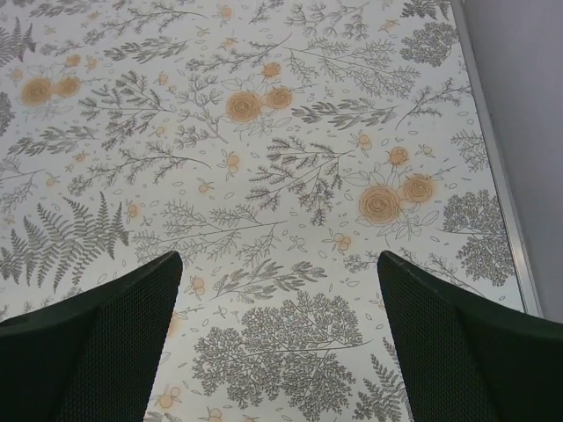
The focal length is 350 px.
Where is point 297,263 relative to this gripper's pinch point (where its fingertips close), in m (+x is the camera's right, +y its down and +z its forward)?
(0.016, 0.027, 0.179)

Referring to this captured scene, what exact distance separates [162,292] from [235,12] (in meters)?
0.40

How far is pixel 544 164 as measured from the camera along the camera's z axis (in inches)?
12.06

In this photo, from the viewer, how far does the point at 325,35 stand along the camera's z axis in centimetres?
39.7

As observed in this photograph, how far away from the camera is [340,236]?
331 mm

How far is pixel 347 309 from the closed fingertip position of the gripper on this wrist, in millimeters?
186

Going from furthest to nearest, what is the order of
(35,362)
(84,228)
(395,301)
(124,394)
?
(84,228) → (395,301) → (124,394) → (35,362)

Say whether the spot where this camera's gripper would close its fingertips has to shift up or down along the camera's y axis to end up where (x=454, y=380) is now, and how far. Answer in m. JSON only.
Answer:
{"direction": "down", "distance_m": 0.021}

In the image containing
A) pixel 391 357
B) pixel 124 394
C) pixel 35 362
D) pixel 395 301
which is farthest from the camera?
pixel 391 357

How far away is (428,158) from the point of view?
344 millimetres

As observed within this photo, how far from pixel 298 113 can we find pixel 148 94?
178 millimetres

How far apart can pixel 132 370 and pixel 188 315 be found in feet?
0.76

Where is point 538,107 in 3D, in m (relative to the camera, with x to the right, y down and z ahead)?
(0.236, -0.099, 0.314)

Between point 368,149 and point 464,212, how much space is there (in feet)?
0.36

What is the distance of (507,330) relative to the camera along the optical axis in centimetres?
6.7

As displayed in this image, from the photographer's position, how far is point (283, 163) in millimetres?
358

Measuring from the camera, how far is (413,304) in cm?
10.9

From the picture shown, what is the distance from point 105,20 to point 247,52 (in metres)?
0.20

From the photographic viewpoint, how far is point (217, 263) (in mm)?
336

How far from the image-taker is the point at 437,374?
0.09 m

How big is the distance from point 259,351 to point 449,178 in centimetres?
24.4

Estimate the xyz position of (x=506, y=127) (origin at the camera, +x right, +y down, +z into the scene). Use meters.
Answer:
(0.224, -0.087, 0.341)

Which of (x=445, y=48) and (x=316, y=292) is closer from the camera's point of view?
(x=316, y=292)

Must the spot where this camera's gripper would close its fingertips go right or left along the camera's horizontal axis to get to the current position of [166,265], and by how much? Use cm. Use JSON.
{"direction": "left", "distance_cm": 4.2}

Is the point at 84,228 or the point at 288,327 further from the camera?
the point at 84,228

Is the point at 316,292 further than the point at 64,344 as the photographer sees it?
Yes

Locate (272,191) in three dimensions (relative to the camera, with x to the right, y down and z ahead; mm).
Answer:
(-10, -24, 351)
